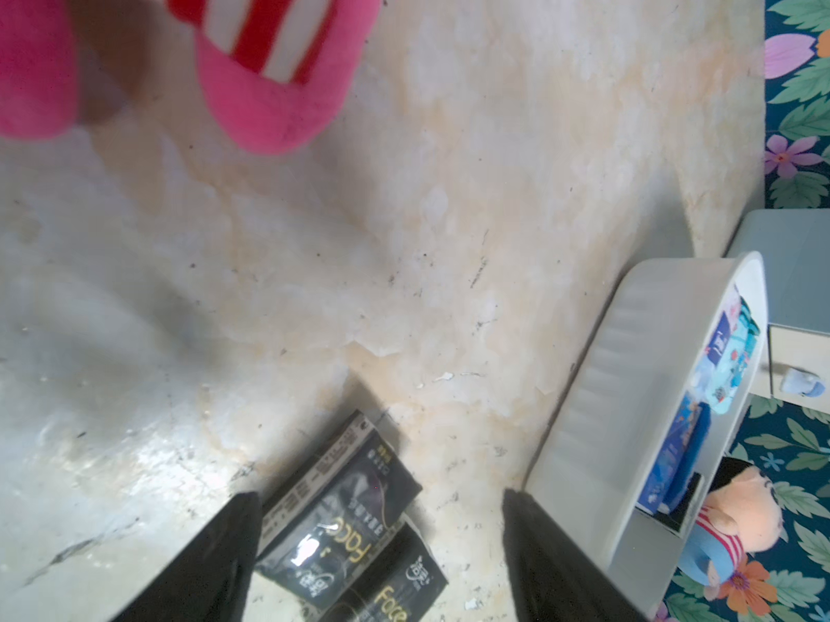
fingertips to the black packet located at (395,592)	96 millimeters
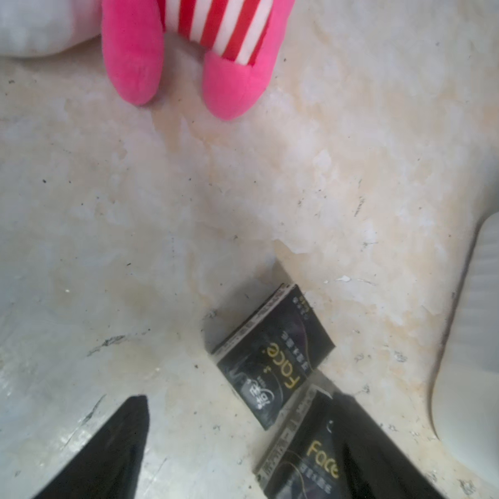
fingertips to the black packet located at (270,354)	58 millimeters
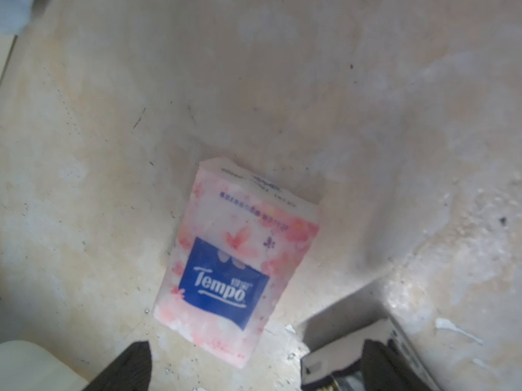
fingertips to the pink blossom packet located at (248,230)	45 millimeters
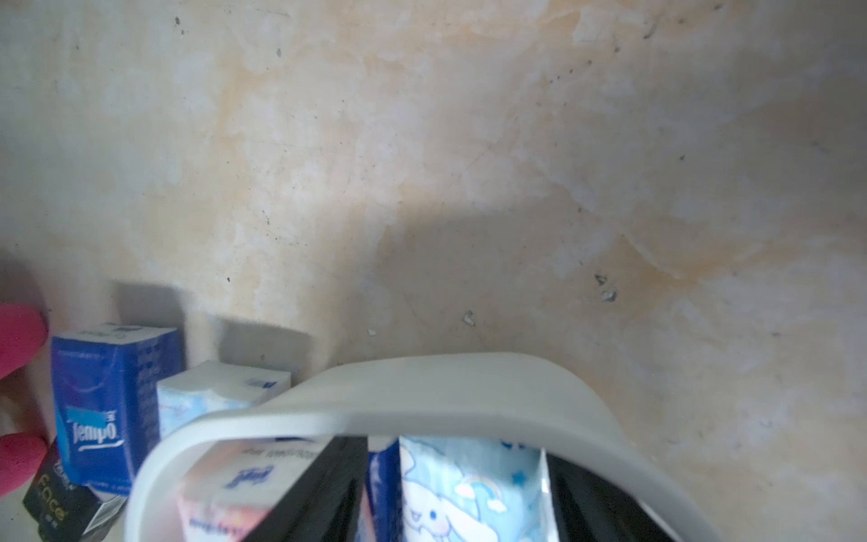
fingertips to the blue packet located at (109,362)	155 millimeters
